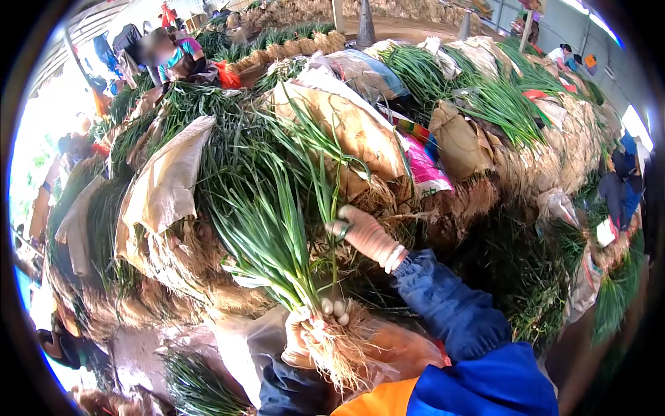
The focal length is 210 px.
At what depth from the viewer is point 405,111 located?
2.554ft

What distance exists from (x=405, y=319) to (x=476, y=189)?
19.00 inches

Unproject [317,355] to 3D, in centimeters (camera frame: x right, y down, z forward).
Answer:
(-2.6, 22.4, 26.3)

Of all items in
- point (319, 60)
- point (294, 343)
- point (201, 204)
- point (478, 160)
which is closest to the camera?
point (294, 343)

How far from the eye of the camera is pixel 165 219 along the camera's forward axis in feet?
1.269

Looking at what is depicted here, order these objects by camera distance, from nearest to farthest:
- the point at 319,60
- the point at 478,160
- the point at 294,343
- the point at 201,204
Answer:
the point at 294,343 → the point at 201,204 → the point at 478,160 → the point at 319,60

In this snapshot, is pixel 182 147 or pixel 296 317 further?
pixel 182 147

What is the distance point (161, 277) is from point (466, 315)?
69.9cm

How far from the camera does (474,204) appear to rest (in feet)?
2.017

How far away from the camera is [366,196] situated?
479 mm

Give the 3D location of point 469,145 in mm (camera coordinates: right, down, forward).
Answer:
(457, -209, 596)

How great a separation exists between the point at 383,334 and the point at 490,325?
0.239m

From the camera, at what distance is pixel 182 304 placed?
0.566 metres

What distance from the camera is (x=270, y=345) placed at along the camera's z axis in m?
0.362

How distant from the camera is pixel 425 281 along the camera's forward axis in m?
0.297

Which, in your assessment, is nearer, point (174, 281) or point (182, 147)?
point (174, 281)

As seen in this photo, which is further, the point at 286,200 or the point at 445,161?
the point at 445,161

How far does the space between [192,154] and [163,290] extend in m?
0.479

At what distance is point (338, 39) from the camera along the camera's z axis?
158.1cm

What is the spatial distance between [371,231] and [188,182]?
18.78 inches

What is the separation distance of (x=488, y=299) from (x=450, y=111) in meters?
0.665

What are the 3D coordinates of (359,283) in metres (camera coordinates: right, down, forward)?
(0.073, 0.222, 0.590)

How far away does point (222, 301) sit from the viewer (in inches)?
18.74
